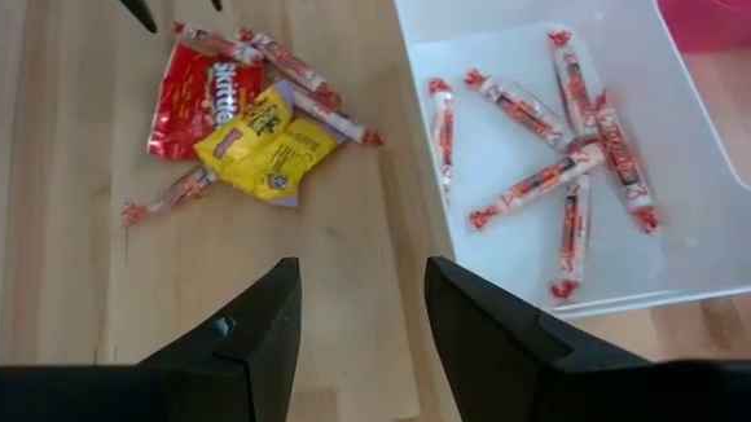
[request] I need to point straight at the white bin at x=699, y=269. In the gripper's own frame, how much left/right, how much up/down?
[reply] Right: 162 mm, down: 41 mm.
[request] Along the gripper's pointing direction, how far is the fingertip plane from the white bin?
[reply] 78 mm.
